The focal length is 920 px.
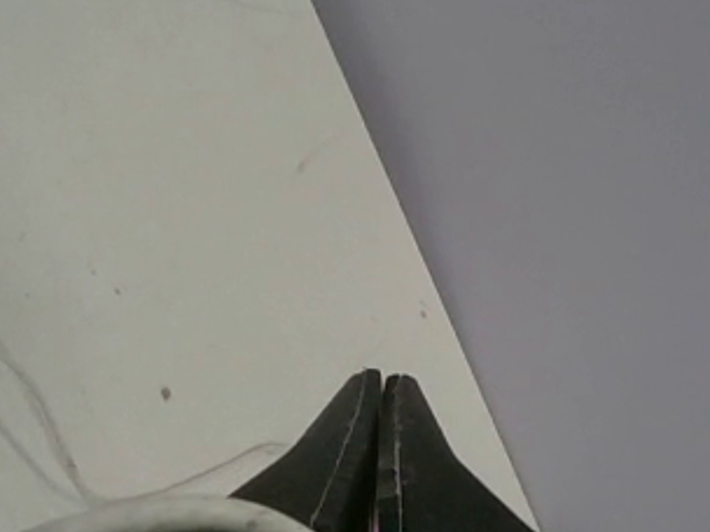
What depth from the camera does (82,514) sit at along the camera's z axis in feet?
1.263

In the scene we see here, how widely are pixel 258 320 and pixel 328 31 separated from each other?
0.654ft

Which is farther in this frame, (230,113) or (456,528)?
(230,113)

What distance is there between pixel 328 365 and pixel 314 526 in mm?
453

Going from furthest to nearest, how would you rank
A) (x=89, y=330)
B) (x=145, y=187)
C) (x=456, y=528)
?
(x=145, y=187) → (x=89, y=330) → (x=456, y=528)

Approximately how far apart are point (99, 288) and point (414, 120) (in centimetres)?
23.4

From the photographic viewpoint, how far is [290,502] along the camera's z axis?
9.0cm

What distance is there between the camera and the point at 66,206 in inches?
17.01

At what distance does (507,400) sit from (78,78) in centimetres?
36.0

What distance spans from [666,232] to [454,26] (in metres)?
0.170

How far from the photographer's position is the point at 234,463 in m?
0.479

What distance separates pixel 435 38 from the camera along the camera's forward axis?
54.3 cm

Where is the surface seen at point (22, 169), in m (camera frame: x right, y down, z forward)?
(-0.148, -0.043, 0.419)

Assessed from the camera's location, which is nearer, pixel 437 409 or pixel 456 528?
pixel 456 528

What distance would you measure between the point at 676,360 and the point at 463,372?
14.7 cm

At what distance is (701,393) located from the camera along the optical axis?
54.7 cm

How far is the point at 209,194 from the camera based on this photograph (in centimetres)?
49.2

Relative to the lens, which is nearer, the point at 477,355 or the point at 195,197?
the point at 195,197

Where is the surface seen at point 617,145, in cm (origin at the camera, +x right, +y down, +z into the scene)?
(14.7, -6.7, 50.6)

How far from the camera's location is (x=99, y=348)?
0.434m

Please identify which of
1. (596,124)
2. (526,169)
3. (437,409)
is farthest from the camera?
(437,409)

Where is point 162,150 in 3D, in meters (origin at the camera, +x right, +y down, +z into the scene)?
(-0.097, -0.058, 0.474)

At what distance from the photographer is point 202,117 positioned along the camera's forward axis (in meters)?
0.495
